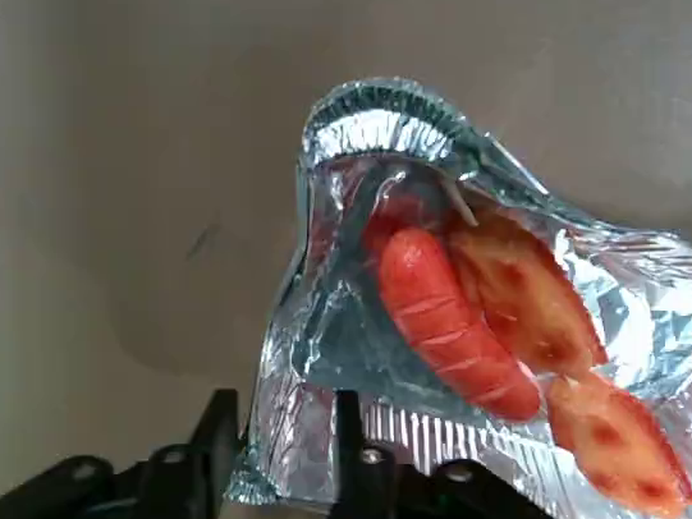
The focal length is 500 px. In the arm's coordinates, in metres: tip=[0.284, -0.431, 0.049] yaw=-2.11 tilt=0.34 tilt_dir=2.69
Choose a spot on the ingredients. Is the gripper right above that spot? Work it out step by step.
Ingredients: at (479, 325)
Spot straight below the gripper: (289, 377)
Offset right in the picture ≈ 0.069 m
Offset up in the picture ≈ 0.011 m
Picture right, in the arm's axes = (cos(yaw), sin(yaw)) = (cos(-2.11), sin(-2.11)) = (-0.513, -0.858)
Picture up, in the arm's axes = (-sin(yaw), cos(yaw)) = (0.858, -0.513)
Move = offset right × picture right + offset up × picture up = 0.069 × (-0.513, -0.858) + 0.011 × (0.858, -0.513) = (-0.026, -0.065) m
Target = tip + move = (0.284, -0.431) + (-0.026, -0.065) = (0.258, -0.496) m
Length of the move = √((-0.026)² + (-0.065)²) = 0.070 m
Lined up (within 0.02 m)? 0.070 ≥ 0.02, so no
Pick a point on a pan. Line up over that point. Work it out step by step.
Pan: at (344, 313)
Spot straight below the gripper: (289, 377)
Offset right in the picture ≈ 0.020 m
Offset up in the picture ≈ 0.015 m
Picture right, in the arm's axes = (cos(yaw), sin(yaw)) = (cos(-2.11), sin(-2.11)) = (-0.513, -0.858)
Picture up, in the arm's axes = (-sin(yaw), cos(yaw)) = (0.858, -0.513)
Move = offset right × picture right + offset up × picture up = 0.020 × (-0.513, -0.858) + 0.015 × (0.858, -0.513) = (0.003, -0.025) m
Target = tip + move = (0.284, -0.431) + (0.003, -0.025) = (0.287, -0.456) m
Length of the move = √(0.003² + (-0.025)²) = 0.025 m
Lined up before moving (within 0.02 m)? 0.025 ≥ 0.02, so no
